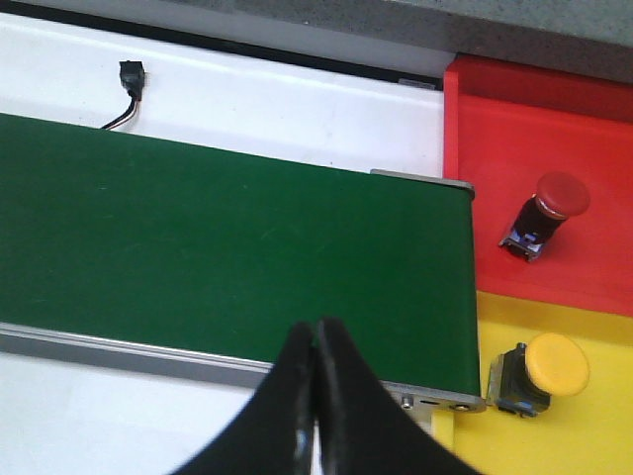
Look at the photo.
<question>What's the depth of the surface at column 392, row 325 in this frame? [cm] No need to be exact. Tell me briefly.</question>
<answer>It's roughly 31 cm from the lens.</answer>
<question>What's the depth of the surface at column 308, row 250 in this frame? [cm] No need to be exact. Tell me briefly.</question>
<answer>It's roughly 33 cm from the lens.</answer>
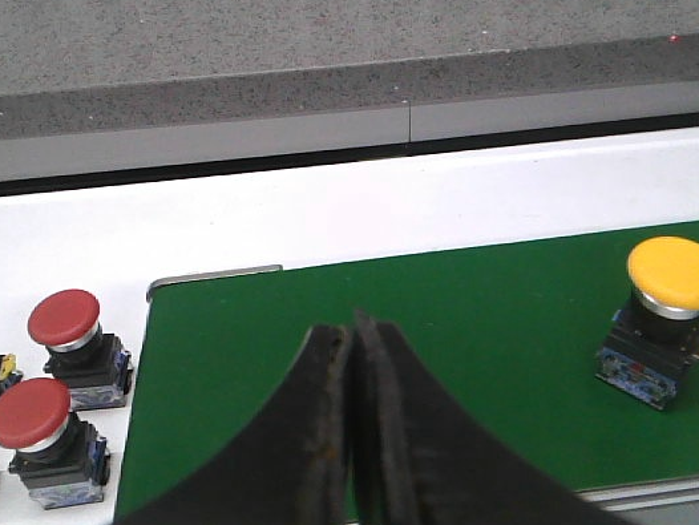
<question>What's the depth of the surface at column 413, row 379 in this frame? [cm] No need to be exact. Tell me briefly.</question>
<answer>It's roughly 10 cm from the lens.</answer>
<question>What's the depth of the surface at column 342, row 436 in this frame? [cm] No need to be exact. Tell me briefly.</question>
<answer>It's roughly 9 cm from the lens.</answer>
